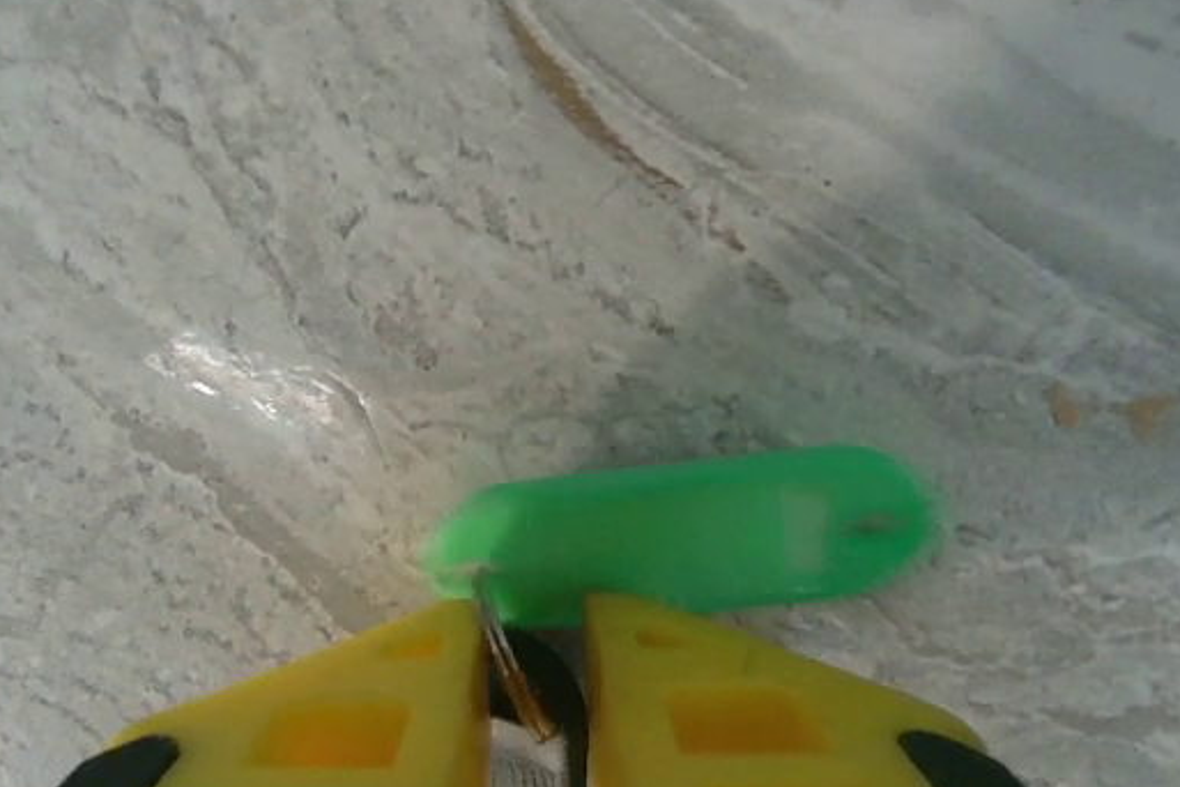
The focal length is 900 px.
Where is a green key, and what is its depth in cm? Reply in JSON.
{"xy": [688, 530], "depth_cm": 9.0}
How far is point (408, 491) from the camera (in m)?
0.095
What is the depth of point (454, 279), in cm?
8.9
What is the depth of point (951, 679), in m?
0.095
